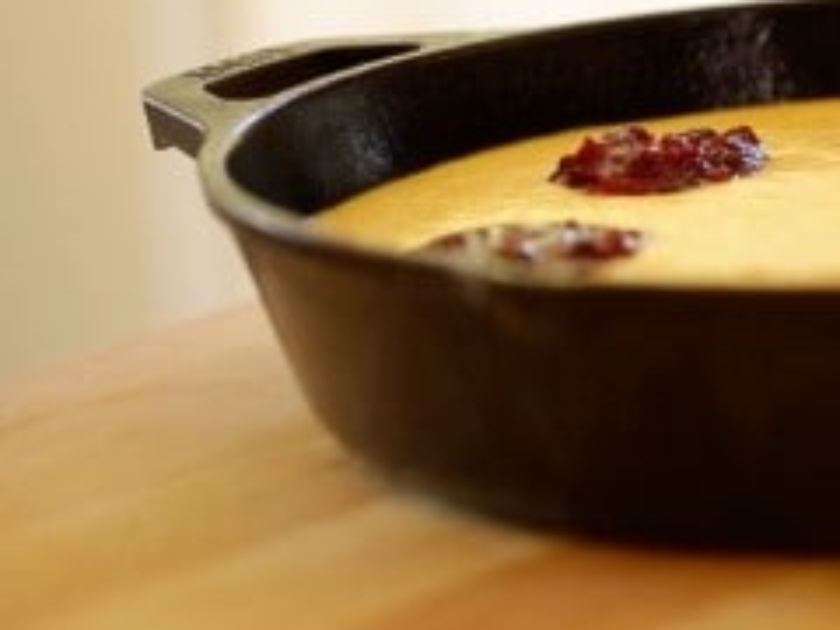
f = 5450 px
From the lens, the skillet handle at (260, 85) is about 991mm away.
